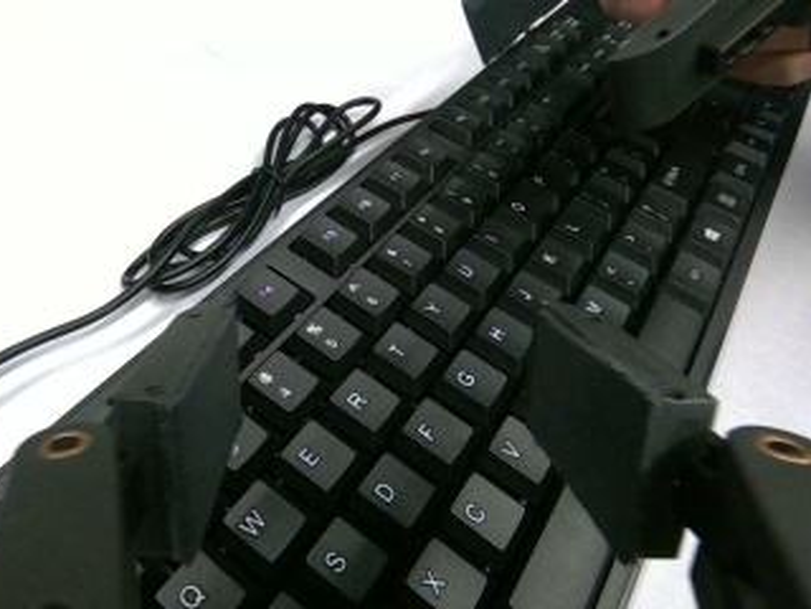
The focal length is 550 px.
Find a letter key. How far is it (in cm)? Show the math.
Pixel: (396, 381)
Edge pixels: (379, 344), (428, 375)
Span in the image = √((428 - 379)² + (375 - 344)²) = 58 px
Actual span ≈ 1.5 cm
Distance from the camera = focal length · actual span / span in the image = 550 · 1.5 / 58 = 14.2 cm
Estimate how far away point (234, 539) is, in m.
0.118
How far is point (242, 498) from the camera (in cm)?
12.2
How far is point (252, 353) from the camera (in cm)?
14.8
